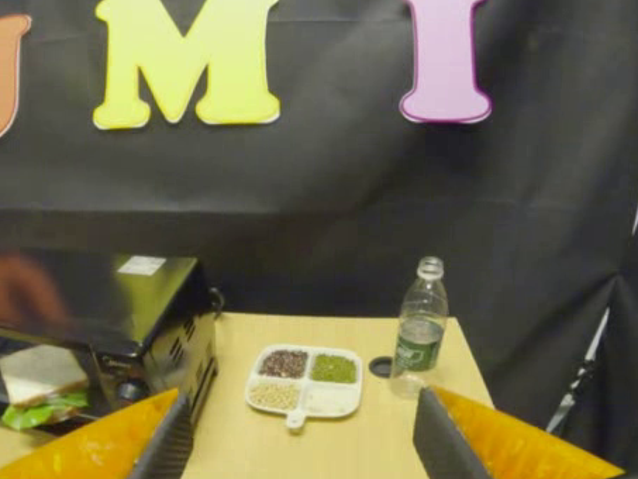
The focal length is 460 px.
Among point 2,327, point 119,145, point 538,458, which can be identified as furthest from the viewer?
point 119,145

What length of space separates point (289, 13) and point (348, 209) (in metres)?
0.398

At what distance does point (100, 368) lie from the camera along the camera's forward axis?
386mm

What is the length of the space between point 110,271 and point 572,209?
79.8cm

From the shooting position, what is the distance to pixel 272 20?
0.676 meters

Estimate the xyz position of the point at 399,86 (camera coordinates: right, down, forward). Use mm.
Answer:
(136, -286, 706)

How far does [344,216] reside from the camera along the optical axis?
2.588 ft

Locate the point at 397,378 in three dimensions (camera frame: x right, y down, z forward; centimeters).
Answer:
(10.8, 21.2, 57.9)

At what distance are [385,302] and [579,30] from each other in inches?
27.62

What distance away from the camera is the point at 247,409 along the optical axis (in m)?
0.560

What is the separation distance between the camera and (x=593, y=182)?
2.458 ft

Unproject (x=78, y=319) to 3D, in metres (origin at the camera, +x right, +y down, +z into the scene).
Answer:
(-0.252, 0.098, 0.423)

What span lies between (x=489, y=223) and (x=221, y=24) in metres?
0.620

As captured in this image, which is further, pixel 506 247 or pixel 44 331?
pixel 506 247

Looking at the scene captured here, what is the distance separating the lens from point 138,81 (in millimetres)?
713

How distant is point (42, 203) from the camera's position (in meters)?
0.777

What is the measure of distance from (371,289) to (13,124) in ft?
2.610

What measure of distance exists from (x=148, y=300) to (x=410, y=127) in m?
0.516

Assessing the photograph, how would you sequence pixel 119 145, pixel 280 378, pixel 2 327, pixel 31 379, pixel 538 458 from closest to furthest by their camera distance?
pixel 538 458, pixel 2 327, pixel 31 379, pixel 280 378, pixel 119 145

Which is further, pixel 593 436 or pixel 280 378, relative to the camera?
pixel 593 436

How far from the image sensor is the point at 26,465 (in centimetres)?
8.3

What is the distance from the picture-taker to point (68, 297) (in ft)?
1.528

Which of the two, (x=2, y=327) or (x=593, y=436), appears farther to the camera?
(x=593, y=436)
